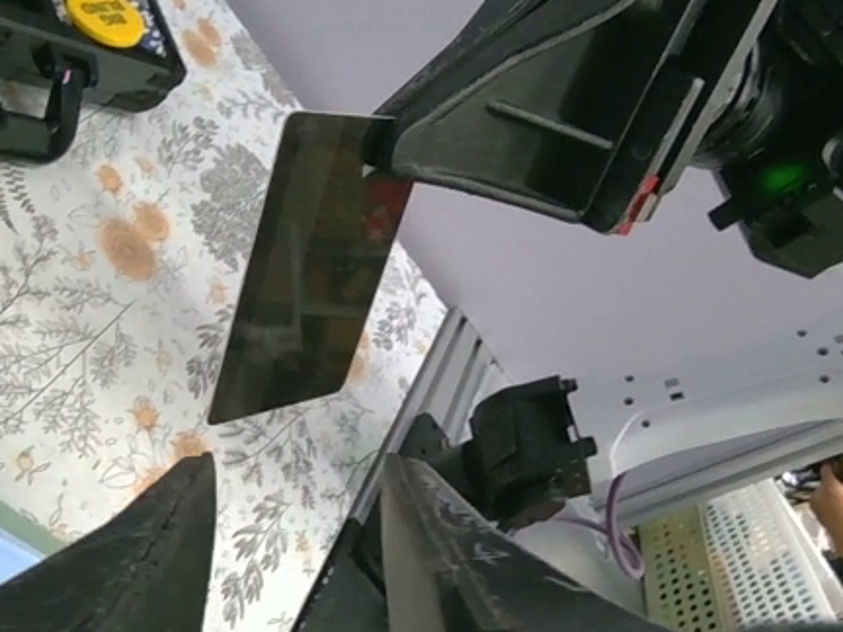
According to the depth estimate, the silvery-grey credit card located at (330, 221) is 213 mm from the camera.
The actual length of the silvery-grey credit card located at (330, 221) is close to 79 mm.
